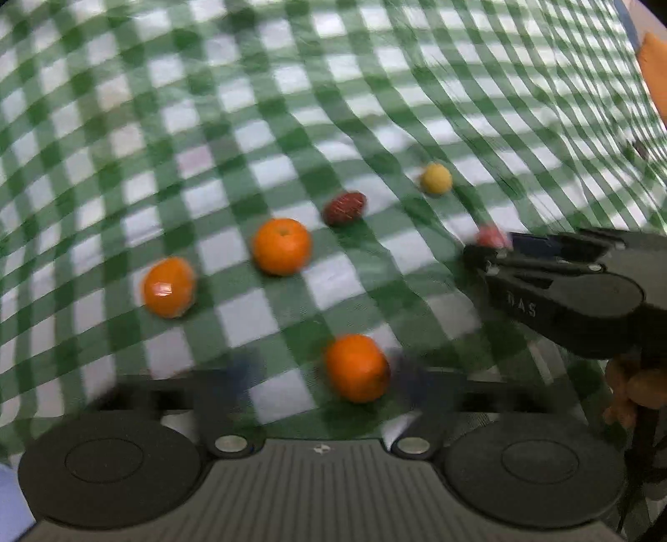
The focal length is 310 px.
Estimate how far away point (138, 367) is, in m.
0.170
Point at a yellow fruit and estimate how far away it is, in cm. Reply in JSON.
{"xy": [435, 178], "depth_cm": 22.8}
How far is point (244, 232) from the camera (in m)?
0.219
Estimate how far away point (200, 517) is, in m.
0.037
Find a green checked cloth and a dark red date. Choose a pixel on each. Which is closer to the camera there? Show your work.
Green checked cloth: at (267, 137), depth ≈ 26.7 cm
Dark red date: at (345, 207), depth ≈ 21.4 cm
Depths: 21.4 < 26.7
Closer: dark red date
